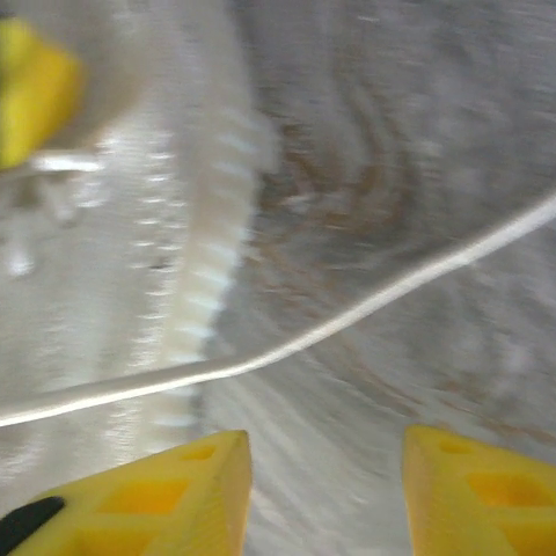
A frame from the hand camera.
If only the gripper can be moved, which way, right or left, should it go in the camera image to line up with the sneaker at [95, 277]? left
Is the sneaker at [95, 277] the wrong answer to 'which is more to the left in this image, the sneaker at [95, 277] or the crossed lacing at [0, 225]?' yes
